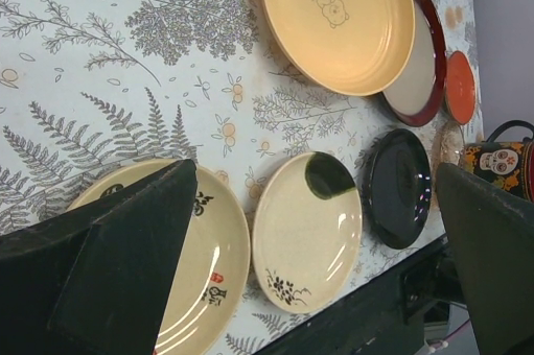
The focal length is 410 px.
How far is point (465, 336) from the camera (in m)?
0.68
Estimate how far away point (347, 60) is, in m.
0.44
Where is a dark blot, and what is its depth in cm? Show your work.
Position in the image: (330, 180)
Edge pixels: (309, 186), (343, 165)
Span in the image = √((343 - 309)² + (186 - 165)²) = 40 px
Physical span ≈ 4.2 cm
Depth = focal length × physical span / span in the image = 410 × 4.2 / 40 = 43.0 cm
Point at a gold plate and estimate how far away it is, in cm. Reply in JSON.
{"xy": [338, 1], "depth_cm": 43.8}
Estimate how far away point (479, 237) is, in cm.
10.9
